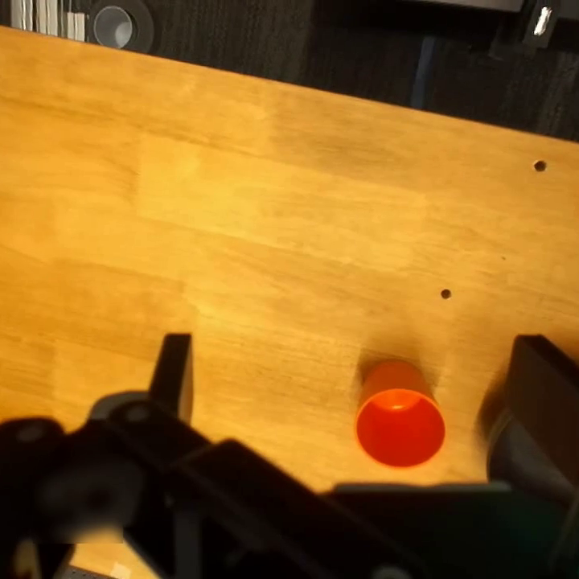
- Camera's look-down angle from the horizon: 71°
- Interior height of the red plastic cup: 3 inches
